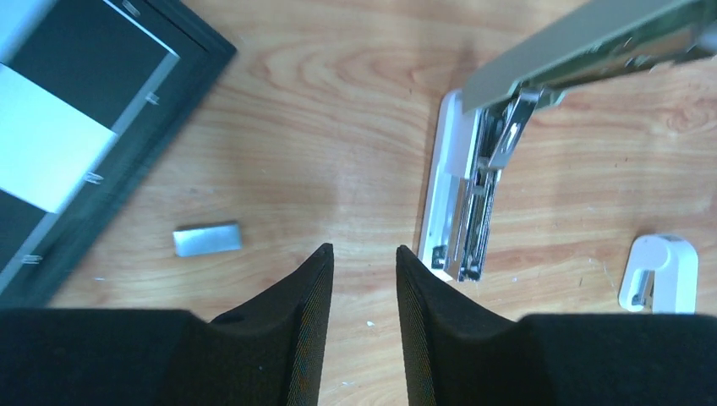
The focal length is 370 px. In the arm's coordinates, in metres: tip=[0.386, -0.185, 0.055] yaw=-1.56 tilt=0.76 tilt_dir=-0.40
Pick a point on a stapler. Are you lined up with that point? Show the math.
Stapler: at (621, 37)
Spot straight below the gripper: (334, 227)
Offset right in the image ≈ 0.062 m
Offset up in the image ≈ 0.076 m
Image right, in the arm's axes = (cos(yaw), sin(yaw)) = (cos(-1.56), sin(-1.56)) = (0.011, -1.000)
Image up, in the arm's axes = (-sin(yaw), cos(yaw)) = (1.000, 0.011)
Move = offset right · image right + offset up · image up = 0.062 · (0.011, -1.000) + 0.076 · (1.000, 0.011) = (0.077, -0.061) m
Goal = tip + move = (0.386, -0.185) + (0.077, -0.061) = (0.463, -0.246) m
Distance to move = √(0.077² + (-0.061)²) = 0.098 m
Lined up (within 0.02 m)? 0.098 ≥ 0.02, so no
